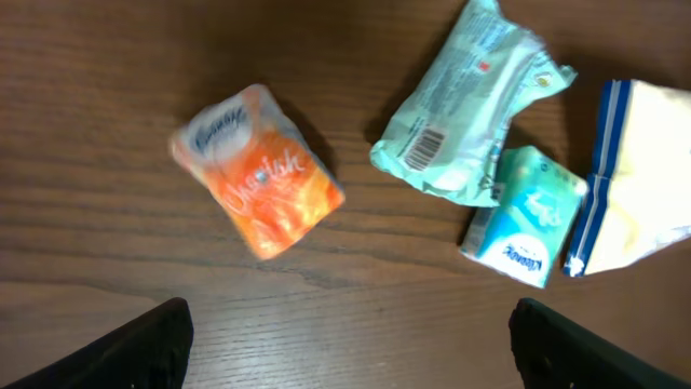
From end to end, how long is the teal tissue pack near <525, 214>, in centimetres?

Best guess, 7.2 centimetres.

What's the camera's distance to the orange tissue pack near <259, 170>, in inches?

Looks like 6.2 inches.

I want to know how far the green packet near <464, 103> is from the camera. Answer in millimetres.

Estimated at 183 millimetres.

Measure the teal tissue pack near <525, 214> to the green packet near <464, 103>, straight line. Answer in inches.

That's roughly 2.9 inches.

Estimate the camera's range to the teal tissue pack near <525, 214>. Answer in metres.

0.202 metres.

